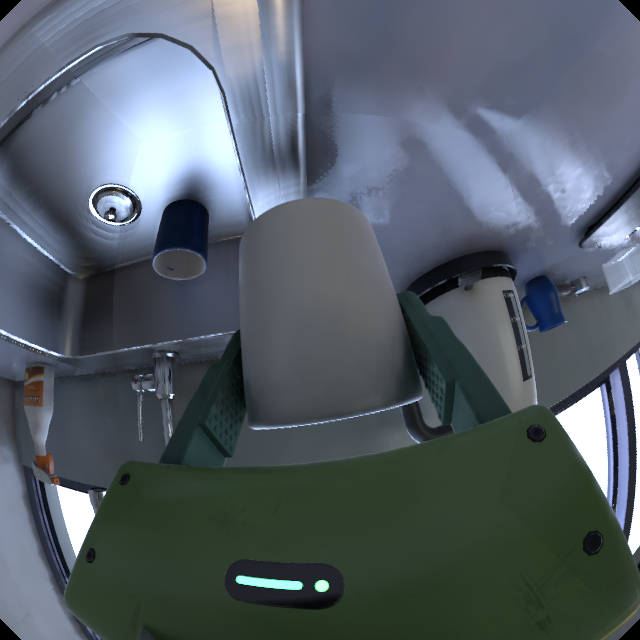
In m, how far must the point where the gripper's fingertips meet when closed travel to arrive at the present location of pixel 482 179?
0.17

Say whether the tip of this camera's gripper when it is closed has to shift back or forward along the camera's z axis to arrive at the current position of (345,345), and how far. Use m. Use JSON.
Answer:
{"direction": "back", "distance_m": 0.060}

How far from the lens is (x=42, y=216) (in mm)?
226

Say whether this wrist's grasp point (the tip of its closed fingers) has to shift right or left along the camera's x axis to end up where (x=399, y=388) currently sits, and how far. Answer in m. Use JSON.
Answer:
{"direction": "right", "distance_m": 0.025}

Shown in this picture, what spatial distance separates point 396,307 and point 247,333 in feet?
0.20

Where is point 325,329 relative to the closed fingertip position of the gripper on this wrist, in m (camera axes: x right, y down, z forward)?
(-0.001, 0.001, -0.058)

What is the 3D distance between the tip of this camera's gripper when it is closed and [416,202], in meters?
0.12

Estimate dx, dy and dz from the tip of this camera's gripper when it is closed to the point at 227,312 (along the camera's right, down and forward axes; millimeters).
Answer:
(-146, -14, 244)

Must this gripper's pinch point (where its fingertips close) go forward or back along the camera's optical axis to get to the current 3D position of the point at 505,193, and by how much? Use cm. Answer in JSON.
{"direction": "forward", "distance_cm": 2.8}

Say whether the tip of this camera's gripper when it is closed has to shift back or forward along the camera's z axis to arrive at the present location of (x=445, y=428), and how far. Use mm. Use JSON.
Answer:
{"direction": "forward", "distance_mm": 126}

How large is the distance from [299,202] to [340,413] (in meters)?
0.09

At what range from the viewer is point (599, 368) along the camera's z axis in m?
0.50

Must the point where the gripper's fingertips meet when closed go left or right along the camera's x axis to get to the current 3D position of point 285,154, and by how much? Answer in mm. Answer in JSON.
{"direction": "left", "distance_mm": 22}

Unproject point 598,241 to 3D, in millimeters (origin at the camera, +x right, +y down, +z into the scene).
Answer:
(430, -121, 229)

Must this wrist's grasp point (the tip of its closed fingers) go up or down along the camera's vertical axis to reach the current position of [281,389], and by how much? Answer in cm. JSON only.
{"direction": "down", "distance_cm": 2.1}

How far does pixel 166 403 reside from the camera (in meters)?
0.38

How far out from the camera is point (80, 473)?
1.270 feet

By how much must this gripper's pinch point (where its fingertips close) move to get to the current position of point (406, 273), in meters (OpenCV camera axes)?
(0.100, -0.058, 0.152)

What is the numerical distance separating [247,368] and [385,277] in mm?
69

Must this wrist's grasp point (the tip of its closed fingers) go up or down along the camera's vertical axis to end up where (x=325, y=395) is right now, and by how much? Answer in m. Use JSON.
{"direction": "down", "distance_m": 0.021}
